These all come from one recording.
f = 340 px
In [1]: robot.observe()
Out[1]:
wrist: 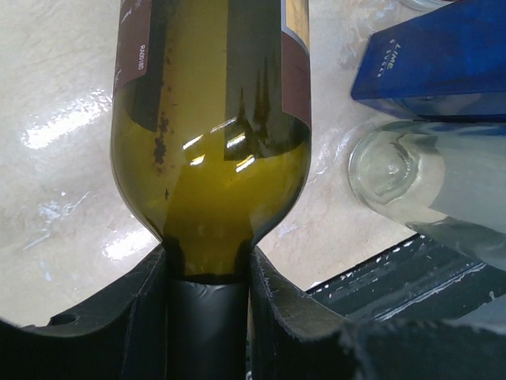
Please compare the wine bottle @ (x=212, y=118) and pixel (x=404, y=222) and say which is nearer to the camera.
the wine bottle @ (x=212, y=118)
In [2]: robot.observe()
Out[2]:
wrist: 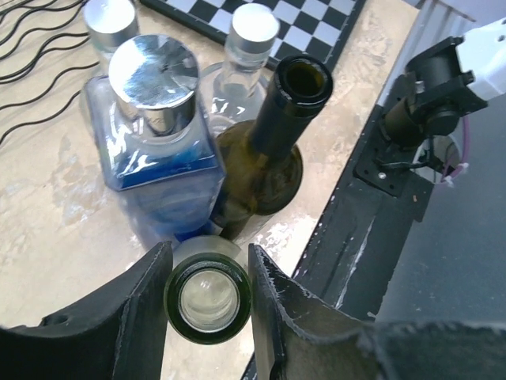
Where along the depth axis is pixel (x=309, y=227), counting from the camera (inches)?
roughly 17.8 in
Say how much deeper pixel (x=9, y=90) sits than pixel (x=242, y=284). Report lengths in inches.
roughly 12.0 in
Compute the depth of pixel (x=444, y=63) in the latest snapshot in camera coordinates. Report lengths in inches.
roughly 15.3 in
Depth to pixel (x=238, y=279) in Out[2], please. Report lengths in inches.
roughly 4.5 in
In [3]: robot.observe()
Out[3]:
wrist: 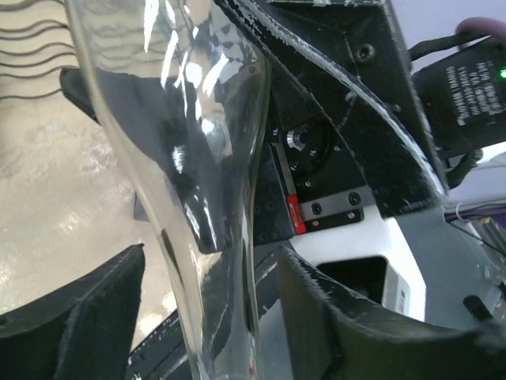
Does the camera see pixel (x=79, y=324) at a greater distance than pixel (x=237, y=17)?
no
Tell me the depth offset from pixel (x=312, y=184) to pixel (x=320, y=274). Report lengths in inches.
roughly -2.5 in
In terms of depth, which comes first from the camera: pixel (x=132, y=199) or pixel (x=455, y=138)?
pixel (x=455, y=138)
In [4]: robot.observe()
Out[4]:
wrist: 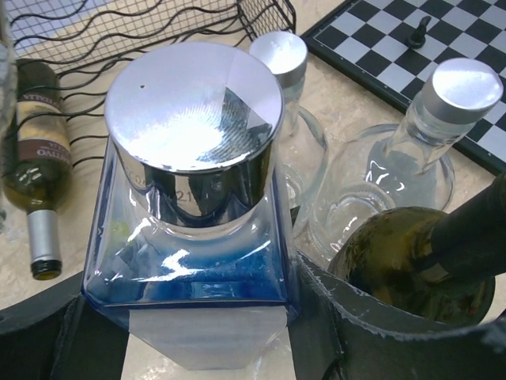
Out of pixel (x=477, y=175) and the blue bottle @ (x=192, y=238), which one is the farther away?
pixel (x=477, y=175)
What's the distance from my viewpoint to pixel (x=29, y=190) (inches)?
roughly 13.7 in
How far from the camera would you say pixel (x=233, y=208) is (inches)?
roughly 2.8 in
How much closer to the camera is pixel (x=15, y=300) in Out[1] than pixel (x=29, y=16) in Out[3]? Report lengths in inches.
9.8 in
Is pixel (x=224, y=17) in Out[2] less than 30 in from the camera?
yes
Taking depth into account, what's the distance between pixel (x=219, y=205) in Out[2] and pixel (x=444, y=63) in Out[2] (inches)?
roughly 12.2 in
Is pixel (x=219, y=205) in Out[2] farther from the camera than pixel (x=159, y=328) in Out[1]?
yes
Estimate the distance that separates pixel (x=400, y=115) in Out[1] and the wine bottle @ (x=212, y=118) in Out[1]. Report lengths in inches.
roughly 9.7 in
